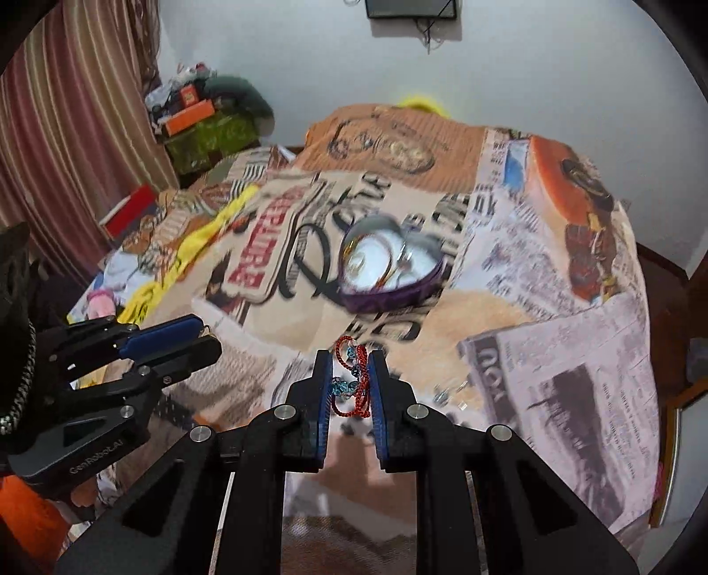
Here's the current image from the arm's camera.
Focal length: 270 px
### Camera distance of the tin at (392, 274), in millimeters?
roughly 245 mm

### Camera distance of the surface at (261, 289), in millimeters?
roughly 285 mm

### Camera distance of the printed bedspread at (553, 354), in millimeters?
roughly 190 mm

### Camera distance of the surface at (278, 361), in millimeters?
roughly 216 mm

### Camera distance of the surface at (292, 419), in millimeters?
roughly 71 mm

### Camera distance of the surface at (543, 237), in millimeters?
roughly 311 mm

